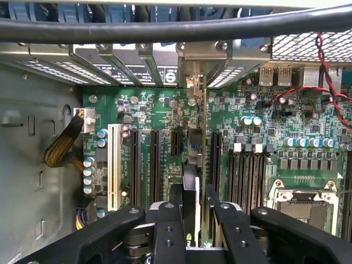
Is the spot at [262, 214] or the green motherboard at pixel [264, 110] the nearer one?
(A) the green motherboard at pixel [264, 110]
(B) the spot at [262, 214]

(B) the spot at [262, 214]

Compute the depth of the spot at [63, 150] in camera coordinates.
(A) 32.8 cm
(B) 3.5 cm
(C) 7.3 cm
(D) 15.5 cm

(D) 15.5 cm

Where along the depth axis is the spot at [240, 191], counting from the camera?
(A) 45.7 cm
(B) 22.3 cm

(B) 22.3 cm

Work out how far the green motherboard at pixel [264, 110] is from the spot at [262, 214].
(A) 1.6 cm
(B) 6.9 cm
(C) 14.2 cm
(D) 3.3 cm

(C) 14.2 cm

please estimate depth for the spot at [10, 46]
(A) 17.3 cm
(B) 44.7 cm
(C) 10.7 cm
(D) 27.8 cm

(C) 10.7 cm

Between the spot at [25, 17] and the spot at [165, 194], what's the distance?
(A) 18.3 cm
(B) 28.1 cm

(A) 18.3 cm

